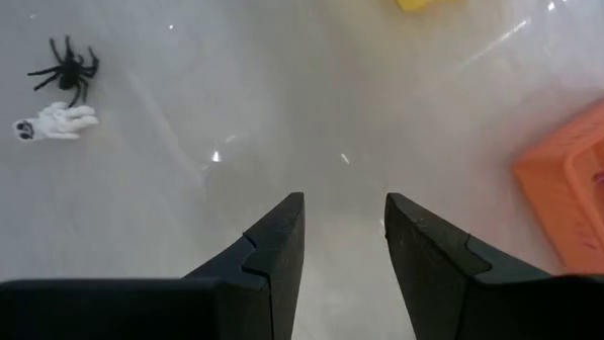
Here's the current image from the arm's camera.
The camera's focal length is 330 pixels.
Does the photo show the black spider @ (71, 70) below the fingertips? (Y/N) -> N.
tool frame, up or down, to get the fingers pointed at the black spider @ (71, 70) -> It's up in the gripper's frame.
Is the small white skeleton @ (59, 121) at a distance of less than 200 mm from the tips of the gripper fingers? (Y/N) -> Y
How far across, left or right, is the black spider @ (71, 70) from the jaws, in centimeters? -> Should be 14.0 cm to the left.
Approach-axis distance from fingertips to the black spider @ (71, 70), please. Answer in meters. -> Something like 0.077 m.
